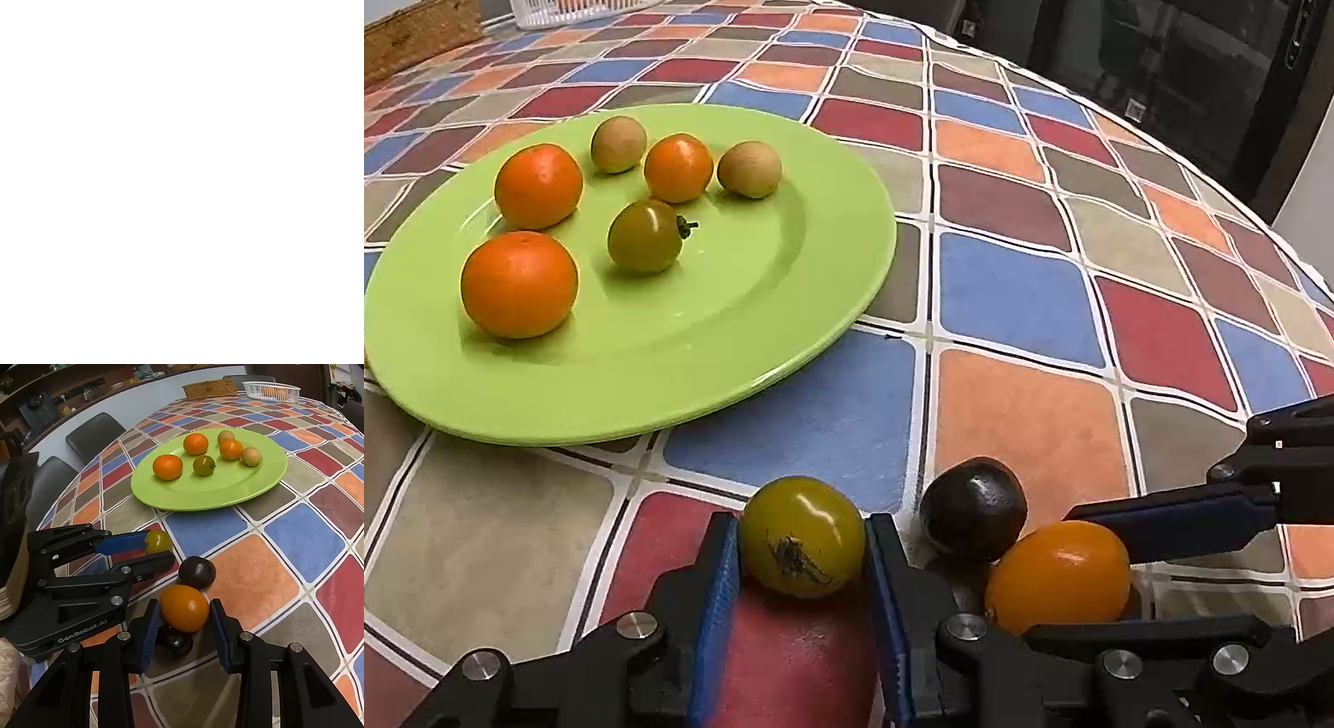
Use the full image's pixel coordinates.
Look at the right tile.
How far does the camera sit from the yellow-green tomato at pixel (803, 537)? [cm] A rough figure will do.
11

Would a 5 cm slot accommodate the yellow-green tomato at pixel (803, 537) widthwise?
Yes.

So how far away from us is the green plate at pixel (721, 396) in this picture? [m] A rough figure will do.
0.13

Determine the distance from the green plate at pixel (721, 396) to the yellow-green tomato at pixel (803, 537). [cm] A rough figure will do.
5

